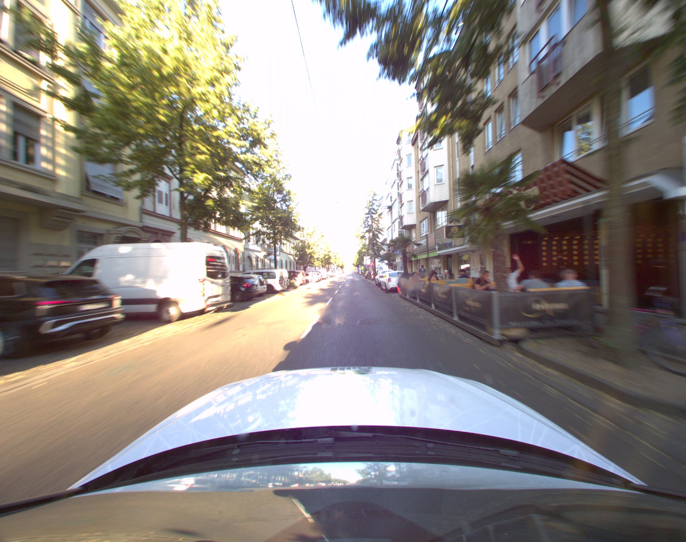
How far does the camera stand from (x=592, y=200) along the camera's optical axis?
6.72 metres

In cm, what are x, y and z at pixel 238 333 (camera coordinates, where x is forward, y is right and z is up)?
(662, -283, -163)

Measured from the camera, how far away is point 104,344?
5851 mm

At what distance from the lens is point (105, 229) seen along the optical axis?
1280 centimetres

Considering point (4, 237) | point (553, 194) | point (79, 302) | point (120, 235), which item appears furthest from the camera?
point (120, 235)

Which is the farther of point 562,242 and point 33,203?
point 562,242

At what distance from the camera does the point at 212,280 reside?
8.85m

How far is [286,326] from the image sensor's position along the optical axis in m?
7.22

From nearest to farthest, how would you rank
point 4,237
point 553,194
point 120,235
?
point 553,194 → point 4,237 → point 120,235

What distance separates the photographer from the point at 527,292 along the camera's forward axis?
5.05 metres

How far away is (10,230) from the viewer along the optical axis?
30.8ft

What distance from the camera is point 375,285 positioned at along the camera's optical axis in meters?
26.0

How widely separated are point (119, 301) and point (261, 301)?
8081 mm

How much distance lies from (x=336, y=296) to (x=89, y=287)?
11.0 m

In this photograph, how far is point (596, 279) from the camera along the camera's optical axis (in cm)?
832

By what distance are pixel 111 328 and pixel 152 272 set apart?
2.29 m

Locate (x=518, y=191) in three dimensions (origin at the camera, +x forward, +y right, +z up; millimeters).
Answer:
(5242, 3488, 1569)

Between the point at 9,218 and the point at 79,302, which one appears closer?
the point at 79,302

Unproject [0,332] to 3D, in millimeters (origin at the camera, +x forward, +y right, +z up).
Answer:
(4110, -5569, -989)

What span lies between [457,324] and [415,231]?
24234 mm

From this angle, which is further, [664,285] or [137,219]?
[137,219]

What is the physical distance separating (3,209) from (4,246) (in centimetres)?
130

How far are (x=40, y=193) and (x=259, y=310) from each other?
8926 millimetres
